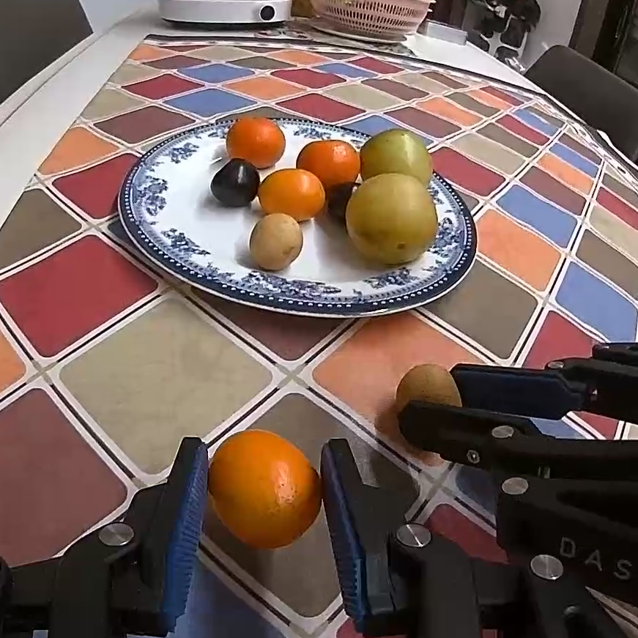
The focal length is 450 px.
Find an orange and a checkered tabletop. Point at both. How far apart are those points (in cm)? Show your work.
Orange: at (265, 488), depth ≈ 11.3 cm
Checkered tabletop: at (151, 368), depth ≈ 18.7 cm
Offset in the image plane ≈ 5.5 cm
Depth offset = 18.7 − 11.3 = 7.4 cm
Straight-line distance = √(offset in the image plane² + depth offset²) = √(5.5² + 7.4²) = 9.2 cm
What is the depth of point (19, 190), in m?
0.272
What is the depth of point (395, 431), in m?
0.176
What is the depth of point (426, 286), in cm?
21.3
